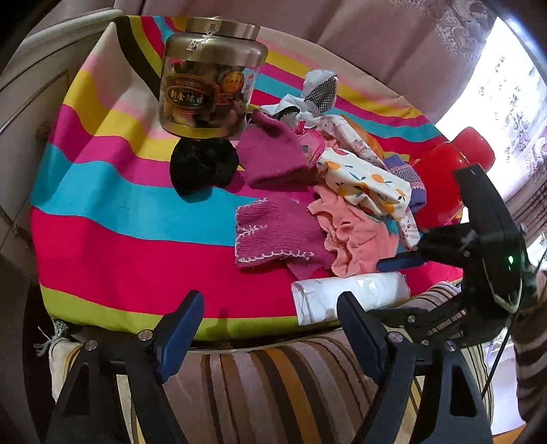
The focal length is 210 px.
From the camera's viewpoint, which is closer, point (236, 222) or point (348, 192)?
point (236, 222)

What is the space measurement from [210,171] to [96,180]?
0.393 feet

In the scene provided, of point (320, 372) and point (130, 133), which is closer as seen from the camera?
point (320, 372)

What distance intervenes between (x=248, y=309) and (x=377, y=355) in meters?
0.124

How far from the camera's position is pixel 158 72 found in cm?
24.2

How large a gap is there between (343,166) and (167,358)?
22.3 centimetres

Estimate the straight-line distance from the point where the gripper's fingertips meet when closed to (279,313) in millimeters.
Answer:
58

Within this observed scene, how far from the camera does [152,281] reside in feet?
0.500

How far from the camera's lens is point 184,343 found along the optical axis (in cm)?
8.3

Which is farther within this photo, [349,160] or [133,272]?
[349,160]

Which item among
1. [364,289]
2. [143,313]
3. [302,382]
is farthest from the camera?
[364,289]

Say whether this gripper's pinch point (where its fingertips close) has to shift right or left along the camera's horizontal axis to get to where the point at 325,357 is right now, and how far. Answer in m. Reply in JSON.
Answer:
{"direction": "right", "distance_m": 0.039}

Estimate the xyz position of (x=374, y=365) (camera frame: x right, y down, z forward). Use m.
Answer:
(0.040, 0.050, 0.062)

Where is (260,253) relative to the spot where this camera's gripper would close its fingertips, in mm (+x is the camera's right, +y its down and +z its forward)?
(-8, -19, 43)

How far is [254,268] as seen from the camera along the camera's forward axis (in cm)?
19.1

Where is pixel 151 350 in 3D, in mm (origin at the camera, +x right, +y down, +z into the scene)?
(-49, 48, 67)

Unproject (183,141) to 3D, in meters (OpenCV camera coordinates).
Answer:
(-0.095, -0.103, 0.201)

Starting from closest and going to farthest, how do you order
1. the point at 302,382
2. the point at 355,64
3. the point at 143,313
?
the point at 302,382
the point at 143,313
the point at 355,64

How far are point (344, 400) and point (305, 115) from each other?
402mm

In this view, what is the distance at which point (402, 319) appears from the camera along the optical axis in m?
0.143

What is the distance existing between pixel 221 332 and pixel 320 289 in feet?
0.298

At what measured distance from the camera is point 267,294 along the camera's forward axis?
183 mm

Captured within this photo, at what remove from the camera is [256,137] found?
259 mm

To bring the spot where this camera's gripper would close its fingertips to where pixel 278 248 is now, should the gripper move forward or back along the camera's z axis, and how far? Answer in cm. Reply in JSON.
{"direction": "forward", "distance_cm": 4.4}

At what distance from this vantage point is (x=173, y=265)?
16.7cm

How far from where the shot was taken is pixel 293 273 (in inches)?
7.60

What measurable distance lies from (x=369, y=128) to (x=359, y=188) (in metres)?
0.465
